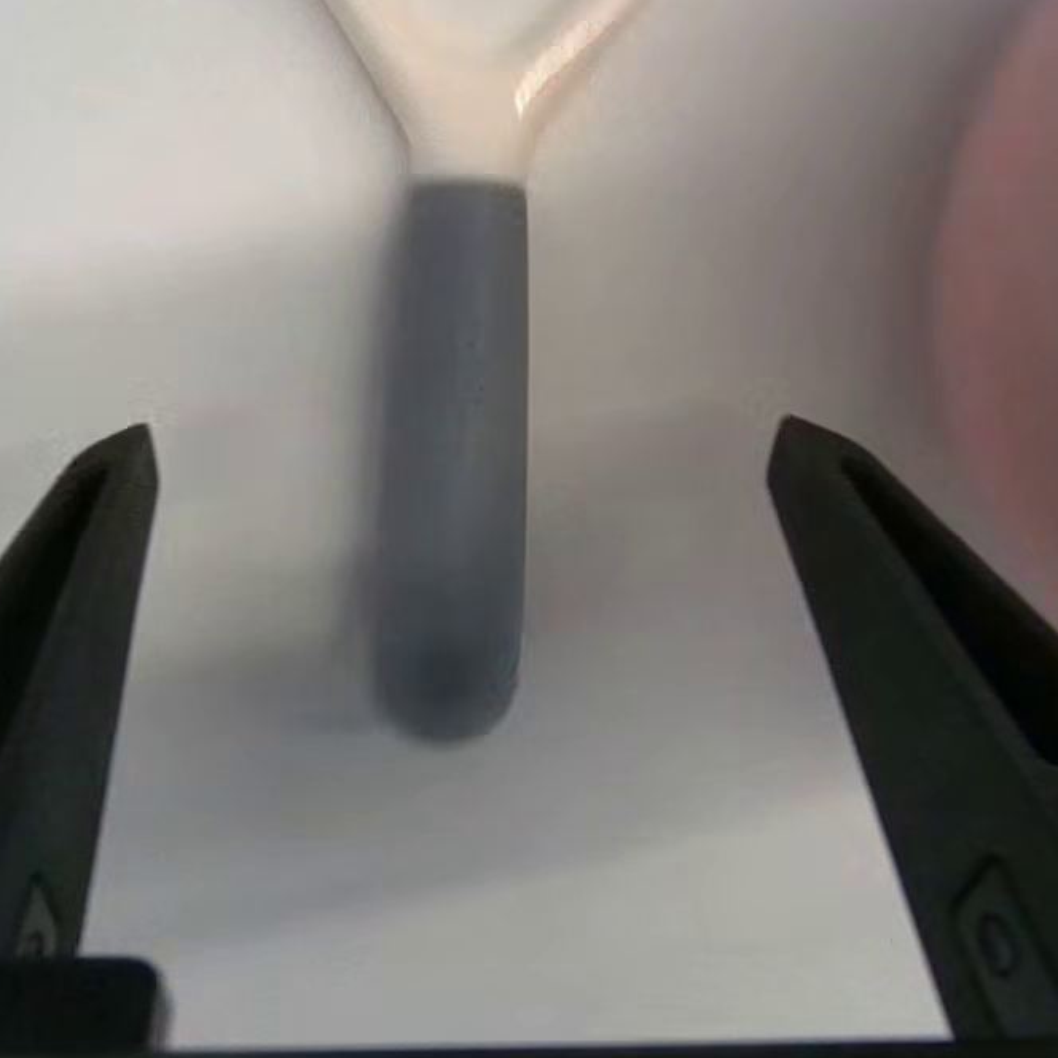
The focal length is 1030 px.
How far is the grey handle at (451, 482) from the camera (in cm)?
16.9
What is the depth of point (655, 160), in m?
0.167
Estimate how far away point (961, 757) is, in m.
0.086
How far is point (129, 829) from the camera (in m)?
0.177
